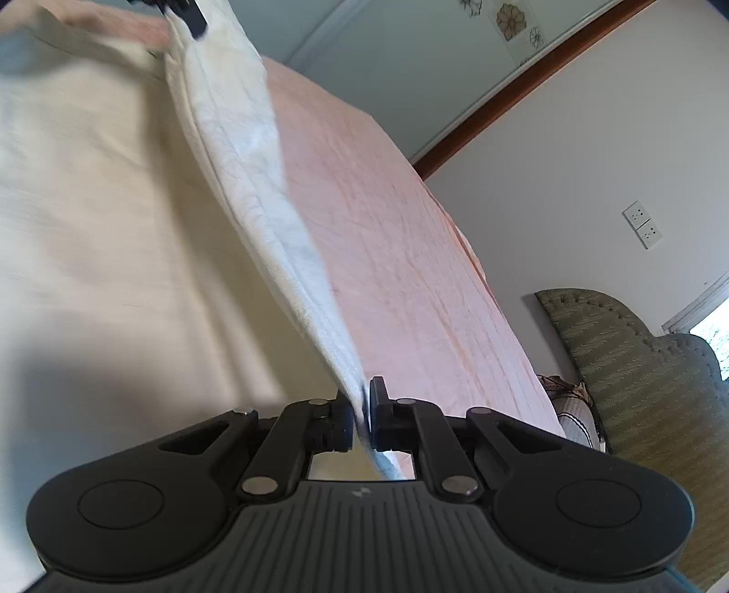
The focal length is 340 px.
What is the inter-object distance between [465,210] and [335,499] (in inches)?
58.71

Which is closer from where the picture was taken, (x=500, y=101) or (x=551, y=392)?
(x=551, y=392)

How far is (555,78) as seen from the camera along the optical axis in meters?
1.069

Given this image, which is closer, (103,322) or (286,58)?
(103,322)

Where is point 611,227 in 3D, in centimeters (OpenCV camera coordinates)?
(94.6, -30.1, 101.6)

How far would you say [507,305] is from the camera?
4.243 ft

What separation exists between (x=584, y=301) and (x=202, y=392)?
129.0cm

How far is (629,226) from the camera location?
0.970 meters

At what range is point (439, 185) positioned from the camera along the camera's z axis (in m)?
1.465

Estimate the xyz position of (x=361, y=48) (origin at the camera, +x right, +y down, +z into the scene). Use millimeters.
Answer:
(0, -775, 811)

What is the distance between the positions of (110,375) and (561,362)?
4.451 feet

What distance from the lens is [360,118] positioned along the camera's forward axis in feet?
1.999

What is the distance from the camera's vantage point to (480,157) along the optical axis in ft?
4.373

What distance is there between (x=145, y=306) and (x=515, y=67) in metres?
1.567

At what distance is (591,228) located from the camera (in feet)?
3.504

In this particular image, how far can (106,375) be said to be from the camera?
0.108 m

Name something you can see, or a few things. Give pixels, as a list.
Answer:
- bedspread [401,237]
- pants [254,183]
